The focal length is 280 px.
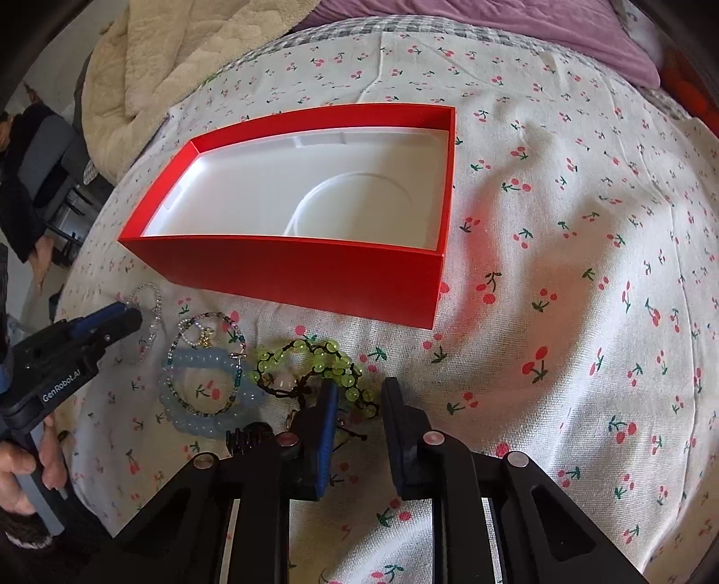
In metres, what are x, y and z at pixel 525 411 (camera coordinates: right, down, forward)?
(0.059, 0.034, 0.082)

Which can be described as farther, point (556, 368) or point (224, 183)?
point (224, 183)

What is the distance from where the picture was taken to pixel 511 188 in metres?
0.136

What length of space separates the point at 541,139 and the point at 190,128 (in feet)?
1.235

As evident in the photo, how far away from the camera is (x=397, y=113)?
0.108 m

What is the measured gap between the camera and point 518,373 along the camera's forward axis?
0.314ft

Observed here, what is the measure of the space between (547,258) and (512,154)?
0.087m

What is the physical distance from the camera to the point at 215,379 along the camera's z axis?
0.133 meters

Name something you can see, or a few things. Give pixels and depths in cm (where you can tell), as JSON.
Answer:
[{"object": "open red box", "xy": [314, 279], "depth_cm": 10.1}, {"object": "thin dark-and-teal bead strand", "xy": [237, 373]}, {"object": "clear bead bracelet", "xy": [156, 290]}, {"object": "light-blue bead bracelet", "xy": [197, 359]}, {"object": "green bead bracelet", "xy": [310, 354]}]

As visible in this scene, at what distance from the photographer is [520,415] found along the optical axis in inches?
3.26

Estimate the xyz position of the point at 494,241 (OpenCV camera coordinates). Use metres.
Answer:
(0.069, -0.038, 0.127)

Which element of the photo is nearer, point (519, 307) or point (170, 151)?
point (519, 307)

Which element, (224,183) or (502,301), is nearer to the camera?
(502,301)

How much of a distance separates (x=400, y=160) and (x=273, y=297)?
90 mm

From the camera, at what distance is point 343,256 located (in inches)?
3.18

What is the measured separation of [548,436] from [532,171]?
154mm

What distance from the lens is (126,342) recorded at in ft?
0.502

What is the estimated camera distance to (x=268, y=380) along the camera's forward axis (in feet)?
0.416
